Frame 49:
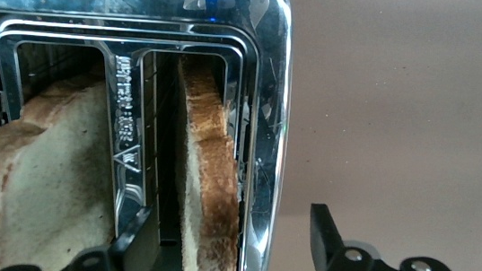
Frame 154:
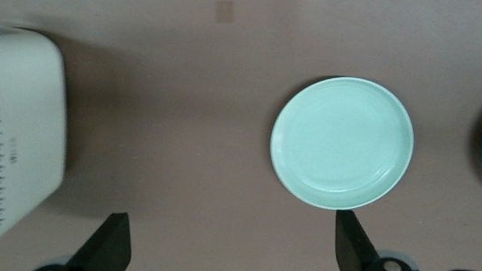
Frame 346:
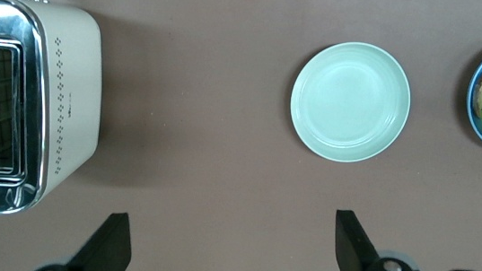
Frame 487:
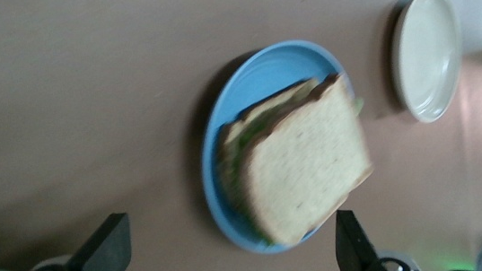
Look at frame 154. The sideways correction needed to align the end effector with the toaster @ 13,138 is twenty-seven centimetres to the left.
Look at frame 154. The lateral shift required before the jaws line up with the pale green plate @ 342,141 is thirteen centimetres to the right.
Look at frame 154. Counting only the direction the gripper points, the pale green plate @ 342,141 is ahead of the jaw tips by thirty-four centimetres.
